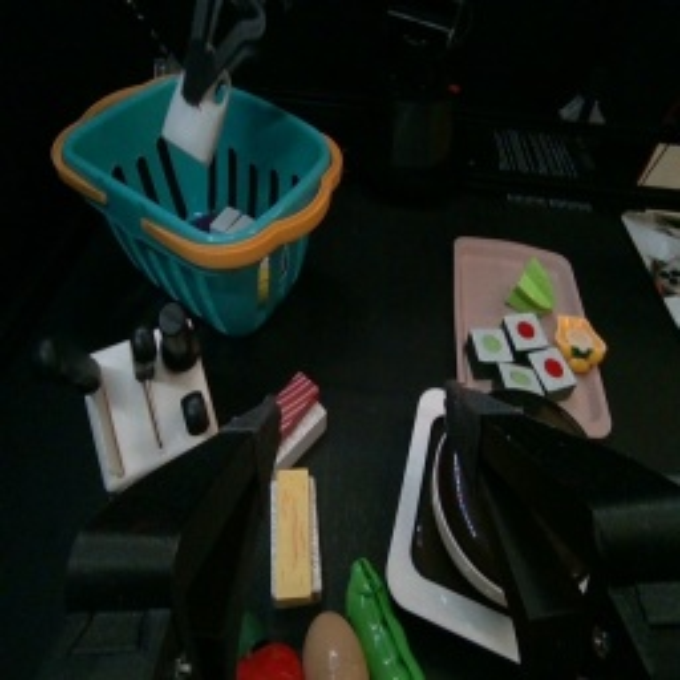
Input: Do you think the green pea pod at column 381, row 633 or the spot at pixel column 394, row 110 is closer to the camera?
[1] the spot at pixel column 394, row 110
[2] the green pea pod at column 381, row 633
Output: 2
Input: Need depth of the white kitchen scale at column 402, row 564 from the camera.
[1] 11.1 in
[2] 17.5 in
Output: 1
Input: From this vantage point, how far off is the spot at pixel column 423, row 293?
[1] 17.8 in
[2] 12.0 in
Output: 1
